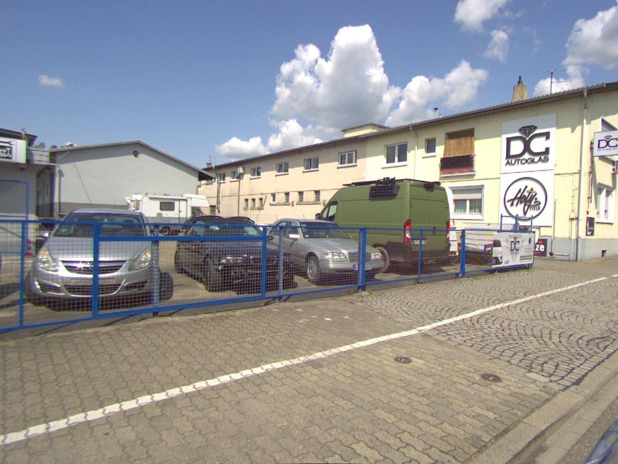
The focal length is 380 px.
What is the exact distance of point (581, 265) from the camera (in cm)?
1421

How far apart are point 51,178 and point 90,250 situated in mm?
32576

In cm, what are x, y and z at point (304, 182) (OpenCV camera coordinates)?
(-39, -395, 3198)

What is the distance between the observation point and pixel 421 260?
10275mm

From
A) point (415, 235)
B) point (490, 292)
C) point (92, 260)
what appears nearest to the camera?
point (92, 260)

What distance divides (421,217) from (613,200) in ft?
50.1

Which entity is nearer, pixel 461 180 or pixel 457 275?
pixel 457 275

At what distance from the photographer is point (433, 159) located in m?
22.3

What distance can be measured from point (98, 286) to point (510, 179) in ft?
62.9

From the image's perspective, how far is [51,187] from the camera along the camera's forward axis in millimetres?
32443

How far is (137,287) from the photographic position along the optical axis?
5635 mm

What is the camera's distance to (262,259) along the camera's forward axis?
22.9 feet

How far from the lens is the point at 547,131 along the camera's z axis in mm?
17461

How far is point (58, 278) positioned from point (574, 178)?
1921 cm

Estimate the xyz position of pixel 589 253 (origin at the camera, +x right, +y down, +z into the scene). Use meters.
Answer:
(12.27, 0.89, 16.33)

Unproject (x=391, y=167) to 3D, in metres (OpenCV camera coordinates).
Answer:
(5.36, -4.07, 24.77)

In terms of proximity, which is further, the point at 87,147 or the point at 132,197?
the point at 87,147

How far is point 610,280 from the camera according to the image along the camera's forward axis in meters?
10.3

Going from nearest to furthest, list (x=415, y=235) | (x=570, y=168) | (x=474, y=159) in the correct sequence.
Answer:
(x=415, y=235) → (x=570, y=168) → (x=474, y=159)

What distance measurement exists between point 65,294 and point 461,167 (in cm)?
1978

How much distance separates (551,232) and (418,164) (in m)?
8.36

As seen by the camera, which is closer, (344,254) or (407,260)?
(344,254)

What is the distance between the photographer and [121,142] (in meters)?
30.9
